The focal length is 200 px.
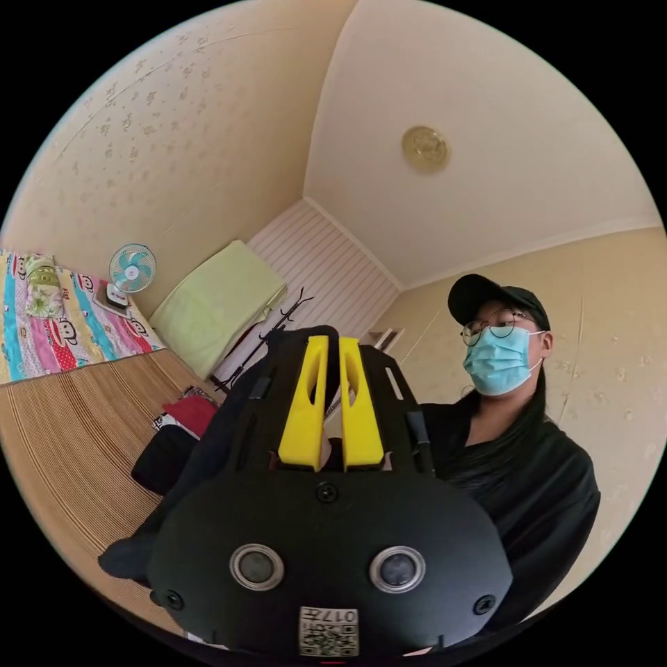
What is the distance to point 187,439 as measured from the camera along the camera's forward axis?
0.66 metres

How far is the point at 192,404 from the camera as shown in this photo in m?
0.91

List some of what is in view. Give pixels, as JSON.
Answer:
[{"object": "black thermal shirt", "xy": [188, 466]}]
